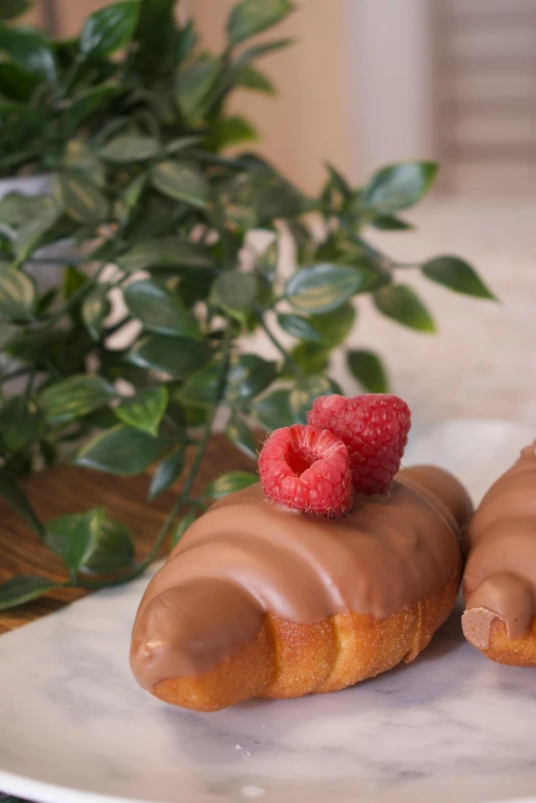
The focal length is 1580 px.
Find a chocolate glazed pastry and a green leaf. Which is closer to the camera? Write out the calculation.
Chocolate glazed pastry: pixel (300, 593), depth ≈ 37.9 cm
Green leaf: pixel (164, 255), depth ≈ 49.4 cm
Comparison: 37.9 < 49.4
Answer: chocolate glazed pastry
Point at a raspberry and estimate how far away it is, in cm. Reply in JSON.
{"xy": [367, 434], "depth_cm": 40.0}
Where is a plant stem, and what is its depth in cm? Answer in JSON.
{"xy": [187, 482], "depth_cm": 47.8}
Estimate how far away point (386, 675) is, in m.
0.398
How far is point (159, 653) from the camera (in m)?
0.363
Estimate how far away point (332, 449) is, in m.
0.390
